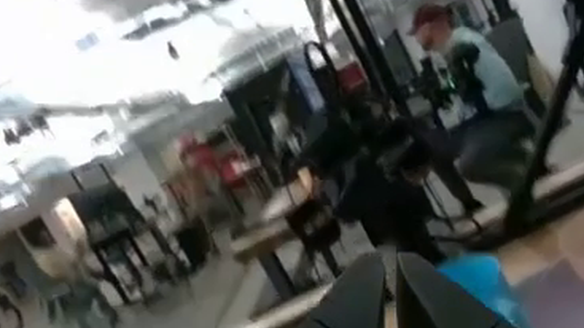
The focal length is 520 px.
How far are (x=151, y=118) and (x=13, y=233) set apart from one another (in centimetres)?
153.8

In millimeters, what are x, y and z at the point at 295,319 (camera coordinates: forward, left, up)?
(819, -6, -249)

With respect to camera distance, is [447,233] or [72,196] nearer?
[447,233]

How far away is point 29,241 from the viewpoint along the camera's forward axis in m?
4.759

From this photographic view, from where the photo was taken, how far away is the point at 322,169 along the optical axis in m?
0.601

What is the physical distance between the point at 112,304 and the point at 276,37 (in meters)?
2.896

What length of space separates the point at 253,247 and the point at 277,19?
3195 millimetres

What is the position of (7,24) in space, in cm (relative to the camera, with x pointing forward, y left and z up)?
(415.1, 211.8, 103.7)

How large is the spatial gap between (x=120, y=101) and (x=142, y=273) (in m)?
1.614

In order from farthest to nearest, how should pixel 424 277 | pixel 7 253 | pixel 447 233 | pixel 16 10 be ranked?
pixel 7 253, pixel 16 10, pixel 447 233, pixel 424 277

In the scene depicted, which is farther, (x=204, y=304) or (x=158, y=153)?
(x=158, y=153)

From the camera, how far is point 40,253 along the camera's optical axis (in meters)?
4.786

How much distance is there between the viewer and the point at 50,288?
4.748 metres

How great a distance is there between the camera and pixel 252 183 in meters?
4.943

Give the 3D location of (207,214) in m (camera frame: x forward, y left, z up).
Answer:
(5.004, 0.788, -0.482)

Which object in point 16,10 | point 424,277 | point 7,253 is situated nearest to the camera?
point 424,277

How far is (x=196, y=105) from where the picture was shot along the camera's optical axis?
4.885 m

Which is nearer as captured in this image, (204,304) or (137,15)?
(204,304)

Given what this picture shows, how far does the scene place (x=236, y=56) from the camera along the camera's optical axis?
4.738 metres

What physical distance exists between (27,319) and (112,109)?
1944 millimetres

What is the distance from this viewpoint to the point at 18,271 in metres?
4.677

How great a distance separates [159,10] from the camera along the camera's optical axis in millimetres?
4709

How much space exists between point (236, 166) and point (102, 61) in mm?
1472
